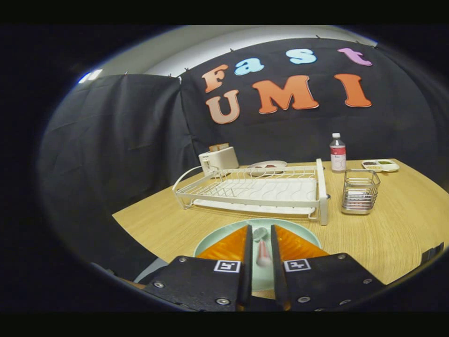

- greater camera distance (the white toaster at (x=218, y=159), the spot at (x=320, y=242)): white toaster at (x=218, y=159)
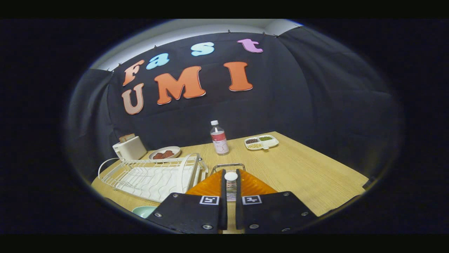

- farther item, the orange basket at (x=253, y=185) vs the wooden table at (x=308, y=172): wooden table
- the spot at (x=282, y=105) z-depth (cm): 70
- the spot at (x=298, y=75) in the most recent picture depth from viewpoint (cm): 61
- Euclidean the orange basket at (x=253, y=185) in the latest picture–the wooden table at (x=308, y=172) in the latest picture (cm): 30
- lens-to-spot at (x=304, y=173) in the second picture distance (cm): 28
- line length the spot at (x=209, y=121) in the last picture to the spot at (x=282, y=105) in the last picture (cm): 50
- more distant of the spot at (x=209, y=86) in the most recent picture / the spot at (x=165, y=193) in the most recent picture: spot at (x=209, y=86) in the most recent picture
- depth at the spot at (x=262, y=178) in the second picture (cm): 31
